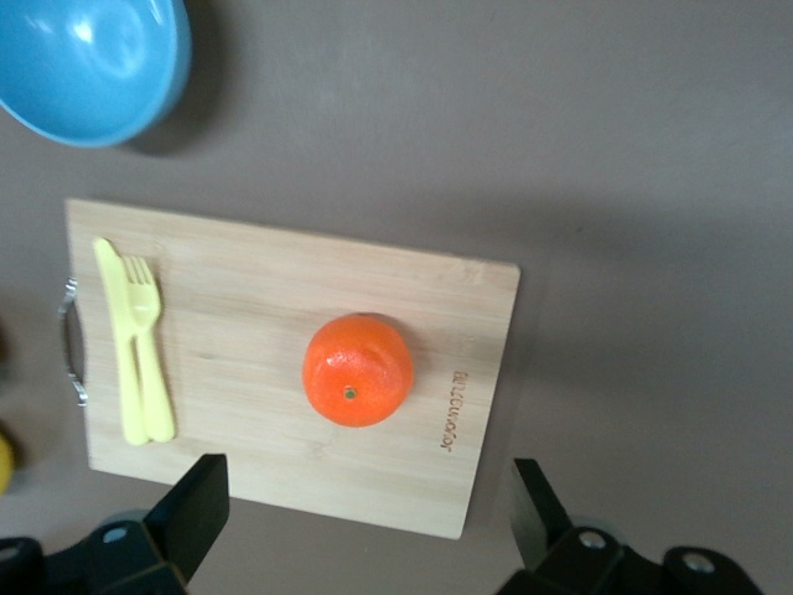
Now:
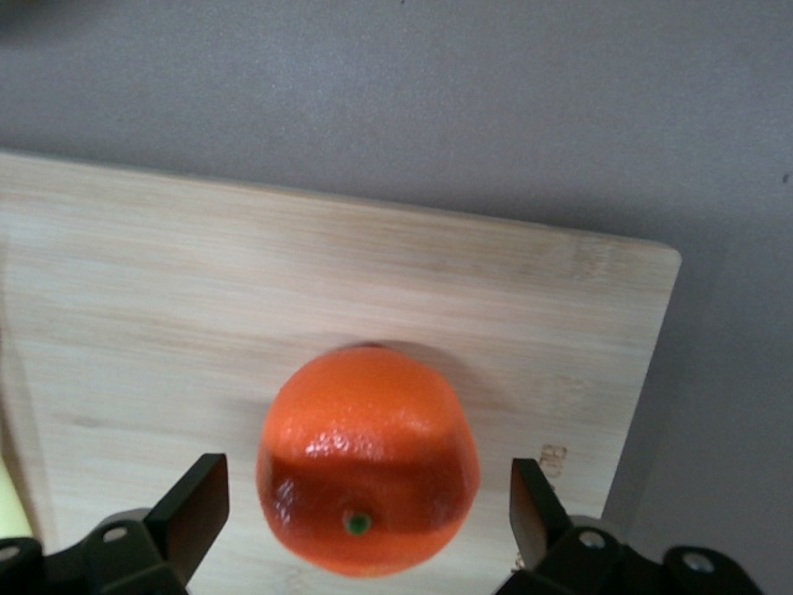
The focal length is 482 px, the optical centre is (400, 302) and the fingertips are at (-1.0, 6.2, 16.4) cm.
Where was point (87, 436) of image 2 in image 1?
[206, 364]
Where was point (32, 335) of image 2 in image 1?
[181, 307]
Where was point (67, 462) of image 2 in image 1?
[194, 379]
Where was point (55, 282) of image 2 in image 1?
[195, 279]
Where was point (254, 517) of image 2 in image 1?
[296, 411]
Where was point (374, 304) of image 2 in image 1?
[362, 293]
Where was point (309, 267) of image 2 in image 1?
[329, 273]
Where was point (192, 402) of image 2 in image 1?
[265, 345]
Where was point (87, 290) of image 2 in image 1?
[212, 284]
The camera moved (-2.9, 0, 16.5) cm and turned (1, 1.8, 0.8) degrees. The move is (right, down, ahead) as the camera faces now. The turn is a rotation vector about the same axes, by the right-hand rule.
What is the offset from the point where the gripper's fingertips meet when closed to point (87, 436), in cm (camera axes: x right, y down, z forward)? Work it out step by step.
Same point in image 1: (206, 364)
Lens distortion: small
Without the rotation = (206, 364) rotated by (-1, -1.8, -0.8) degrees = (189, 376)
Shift in x = 189 - 87 = 102 px
Pixels from centre = 189 - 400 = -211 px
Depth = (focal length × move right - pixels from centre × move ahead) / shift = (482 × (-2.9) - (-211) × 16.5) / 102 = (-1397.8 - (-3481.5)) / 102 = 2083.7 / 102 = 20.4 cm
Right of the camera ≈ -13.4 cm
Down from the camera ≈ 5.7 cm
Offset = (right, down, depth) - fingertips = (-13.4, 5.7, 20.4) - (-1.0, 6.2, 16.4) = (-12.4, -0.5, 4.0) cm
Between the fingers? no
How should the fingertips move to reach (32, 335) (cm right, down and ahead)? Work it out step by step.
Same point in image 1: (181, 307)
Lens distortion: small
Without the rotation = (181, 307) rotated by (-1, -1.8, -0.8) degrees = (163, 319)
Shift in x = 163 - 32 = 131 px
Pixels from centre = 163 - 400 = -237 px
Depth = (focal length × move right - pixels from centre × move ahead) / shift = (482 × (-2.9) - (-237) × 16.5) / 131 = (-1397.8 - (-3910.5)) / 131 = 2512.7 / 131 = 19.2 cm
Right of the camera = (x - centre x) × depth / focal length = (32 - 400) × 19.2 / 482 = -14.7 cm
Down from the camera = (y - centre y) × depth / focal length = (335 - 302) × 19.2 / 482 = 1.3 cm
Offset = (right, down, depth) - fingertips = (-14.7, 1.3, 19.2) - (-1.0, 6.2, 16.4) = (-13.7, -4.9, 2.8) cm
Between the fingers? no
